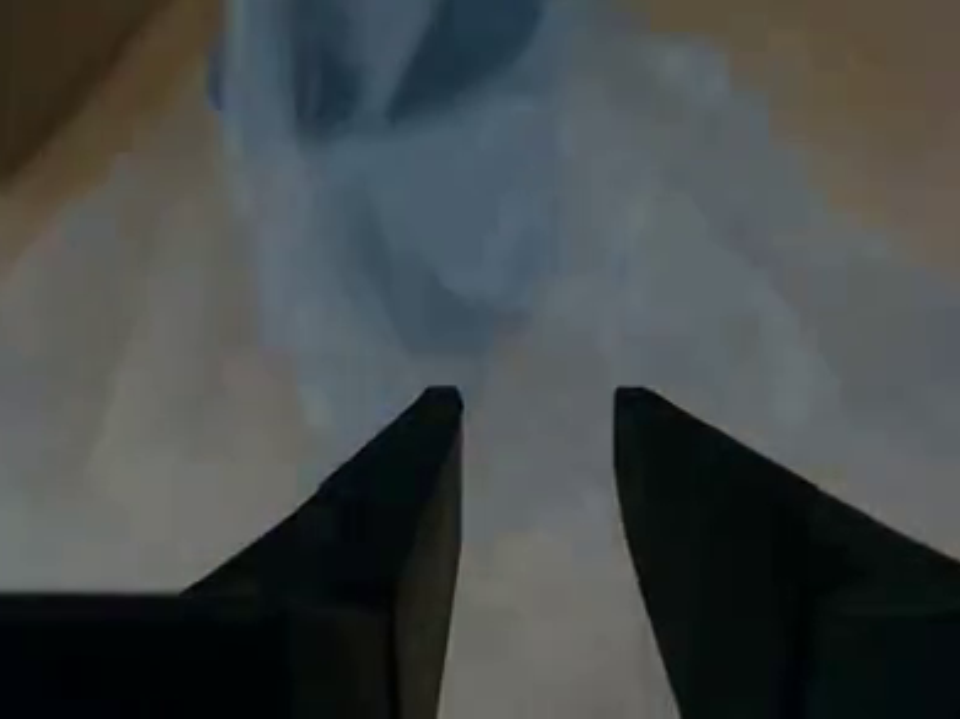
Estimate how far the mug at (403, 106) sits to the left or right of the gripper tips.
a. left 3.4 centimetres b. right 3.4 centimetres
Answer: a
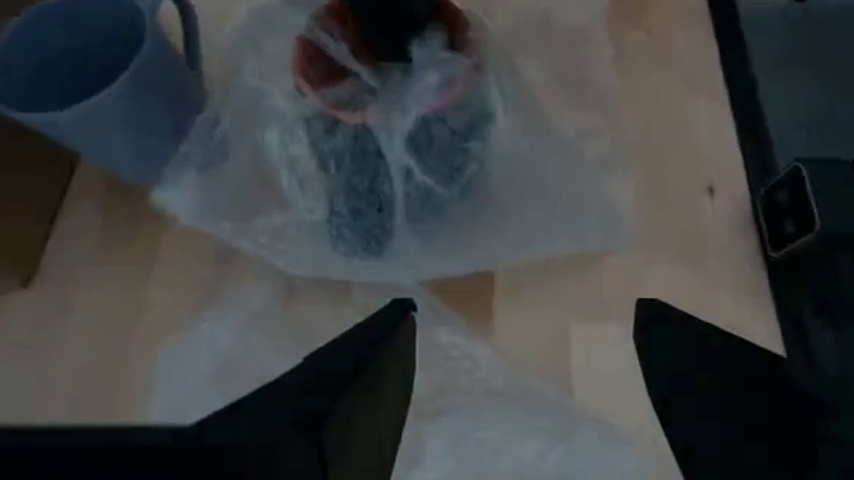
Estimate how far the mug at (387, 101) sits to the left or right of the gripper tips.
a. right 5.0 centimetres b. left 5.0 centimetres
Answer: b
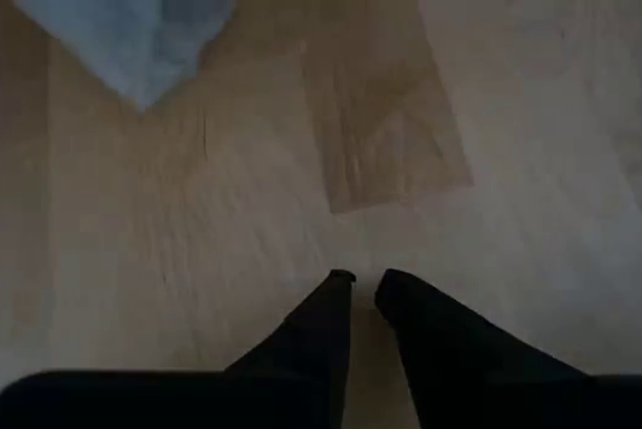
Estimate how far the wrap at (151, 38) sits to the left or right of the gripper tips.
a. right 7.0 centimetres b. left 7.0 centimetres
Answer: b
